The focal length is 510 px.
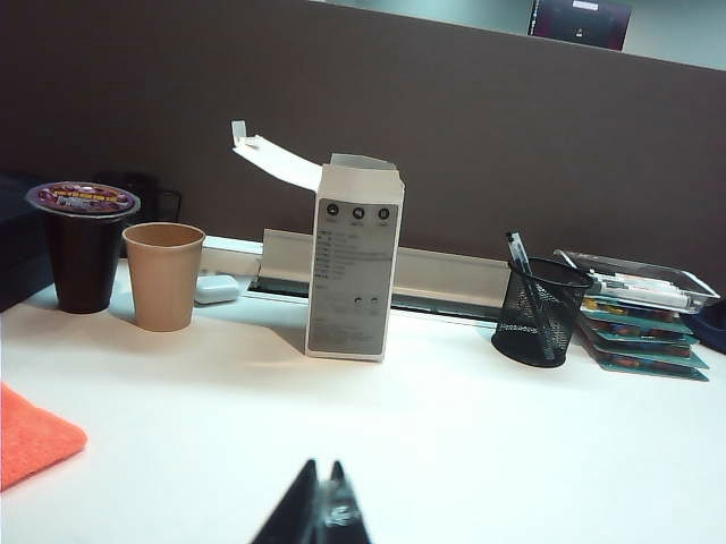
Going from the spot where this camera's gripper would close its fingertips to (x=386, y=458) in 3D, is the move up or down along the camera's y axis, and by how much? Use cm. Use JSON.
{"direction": "down", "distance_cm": 10.1}

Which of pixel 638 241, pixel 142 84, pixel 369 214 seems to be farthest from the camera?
pixel 638 241

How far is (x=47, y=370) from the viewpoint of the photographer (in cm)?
42.9

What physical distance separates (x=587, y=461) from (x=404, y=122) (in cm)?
45.7

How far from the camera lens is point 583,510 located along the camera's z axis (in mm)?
365

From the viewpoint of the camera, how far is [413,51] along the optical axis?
64.7 centimetres

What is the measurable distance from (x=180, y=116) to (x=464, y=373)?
0.488 m

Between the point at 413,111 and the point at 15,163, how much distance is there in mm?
543

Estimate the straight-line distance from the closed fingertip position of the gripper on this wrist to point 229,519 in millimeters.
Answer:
258

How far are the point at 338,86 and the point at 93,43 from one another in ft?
1.014

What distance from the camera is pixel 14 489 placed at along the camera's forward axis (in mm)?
312

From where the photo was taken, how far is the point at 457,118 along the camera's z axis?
2.217 ft

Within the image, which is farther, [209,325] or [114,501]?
[209,325]

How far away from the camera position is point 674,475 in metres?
0.416

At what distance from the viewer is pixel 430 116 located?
2.216 feet

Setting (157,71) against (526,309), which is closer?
(526,309)

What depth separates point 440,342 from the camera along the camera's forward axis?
0.579m

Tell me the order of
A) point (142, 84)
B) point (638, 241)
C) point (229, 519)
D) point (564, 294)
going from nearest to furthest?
point (229, 519) → point (564, 294) → point (142, 84) → point (638, 241)

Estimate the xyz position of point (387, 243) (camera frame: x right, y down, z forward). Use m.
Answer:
(0.013, -0.028, 0.470)

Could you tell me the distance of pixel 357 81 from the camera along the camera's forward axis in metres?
0.660

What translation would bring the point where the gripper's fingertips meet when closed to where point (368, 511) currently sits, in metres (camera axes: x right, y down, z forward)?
(0.006, 0.117, 0.241)

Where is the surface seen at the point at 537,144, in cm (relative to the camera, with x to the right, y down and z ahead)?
(21.9, -17.2, 68.8)

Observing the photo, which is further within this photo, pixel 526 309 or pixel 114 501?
pixel 526 309

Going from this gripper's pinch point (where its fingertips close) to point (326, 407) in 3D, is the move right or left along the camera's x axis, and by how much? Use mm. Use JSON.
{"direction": "left", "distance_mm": 30}

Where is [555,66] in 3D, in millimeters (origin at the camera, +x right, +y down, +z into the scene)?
(230, -262, 653)

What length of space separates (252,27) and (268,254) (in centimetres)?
28.6

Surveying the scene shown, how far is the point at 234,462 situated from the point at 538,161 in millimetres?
544
